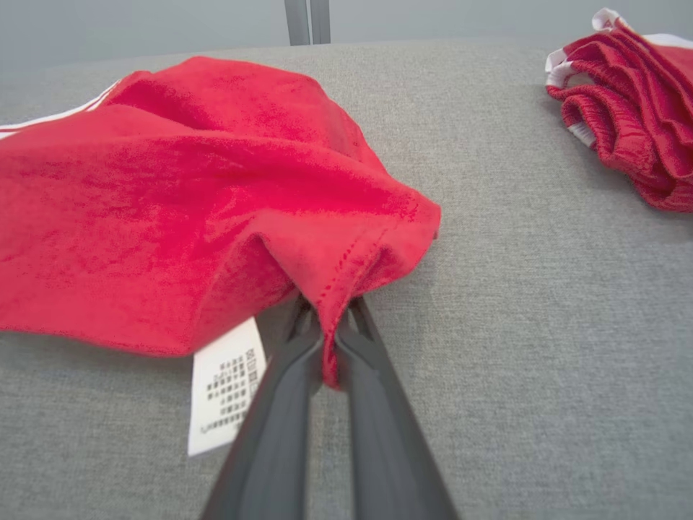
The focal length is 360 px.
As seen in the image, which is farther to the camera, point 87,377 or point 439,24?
point 439,24

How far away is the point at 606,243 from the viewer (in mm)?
187

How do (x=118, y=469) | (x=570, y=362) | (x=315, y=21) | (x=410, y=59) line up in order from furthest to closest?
(x=315, y=21), (x=410, y=59), (x=570, y=362), (x=118, y=469)

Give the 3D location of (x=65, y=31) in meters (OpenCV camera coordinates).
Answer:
(-0.515, -0.422, 0.593)

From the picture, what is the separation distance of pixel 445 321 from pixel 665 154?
0.14 metres

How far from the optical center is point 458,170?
218 mm

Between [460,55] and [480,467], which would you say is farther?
[460,55]

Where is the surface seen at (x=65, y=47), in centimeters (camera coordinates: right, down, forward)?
(-53.3, -40.6, 61.5)

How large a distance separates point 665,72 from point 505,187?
0.10m

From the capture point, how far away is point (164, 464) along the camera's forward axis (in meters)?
0.13

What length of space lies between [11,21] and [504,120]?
857 millimetres

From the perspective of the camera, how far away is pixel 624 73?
0.688 feet

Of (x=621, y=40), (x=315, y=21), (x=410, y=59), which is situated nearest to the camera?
(x=621, y=40)

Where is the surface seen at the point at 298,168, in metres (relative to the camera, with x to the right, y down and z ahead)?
(-0.020, -0.039, 0.150)

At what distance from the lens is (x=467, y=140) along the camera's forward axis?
236mm

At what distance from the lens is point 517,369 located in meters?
0.15

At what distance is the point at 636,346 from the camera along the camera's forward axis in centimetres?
15.8

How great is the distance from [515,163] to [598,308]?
0.10 metres

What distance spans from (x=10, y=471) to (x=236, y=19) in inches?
27.34

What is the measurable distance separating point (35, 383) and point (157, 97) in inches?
5.85

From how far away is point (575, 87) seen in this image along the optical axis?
23.3 cm

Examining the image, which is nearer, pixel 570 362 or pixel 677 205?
pixel 570 362

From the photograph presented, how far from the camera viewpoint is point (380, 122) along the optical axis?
0.25 m
